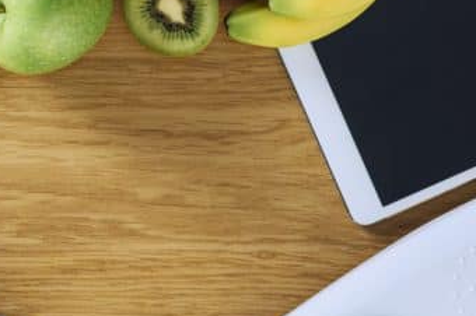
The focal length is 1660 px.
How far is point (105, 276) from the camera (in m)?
0.963
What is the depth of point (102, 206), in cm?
96.0
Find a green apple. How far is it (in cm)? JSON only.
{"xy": [39, 4], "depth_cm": 88.1}
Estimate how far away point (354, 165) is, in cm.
95.5
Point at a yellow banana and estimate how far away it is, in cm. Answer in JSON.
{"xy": [279, 25], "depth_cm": 91.5}
